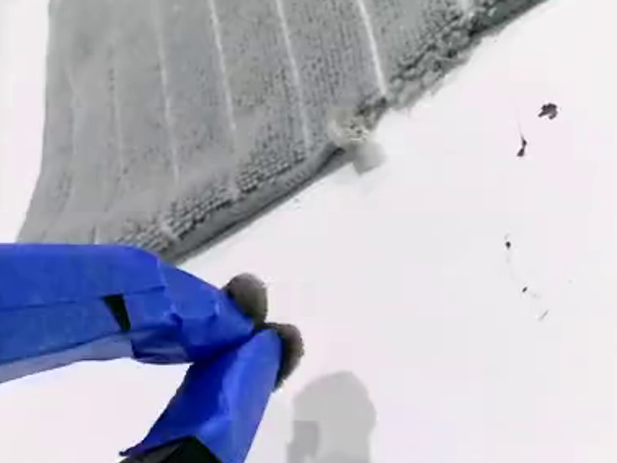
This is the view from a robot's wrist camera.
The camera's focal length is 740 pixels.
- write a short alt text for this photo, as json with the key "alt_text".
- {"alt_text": "a blue gripper next to a grey striped cloth"}
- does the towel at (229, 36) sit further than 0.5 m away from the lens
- no
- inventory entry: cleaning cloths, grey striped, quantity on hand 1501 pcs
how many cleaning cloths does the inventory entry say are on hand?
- the entry says there are 1501 pcs on hand.
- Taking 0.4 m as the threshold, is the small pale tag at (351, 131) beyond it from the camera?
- no
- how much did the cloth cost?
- i can't tell what the cloth cost from a photo.
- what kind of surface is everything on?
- it's a plain white surface with a few dark marks on it.
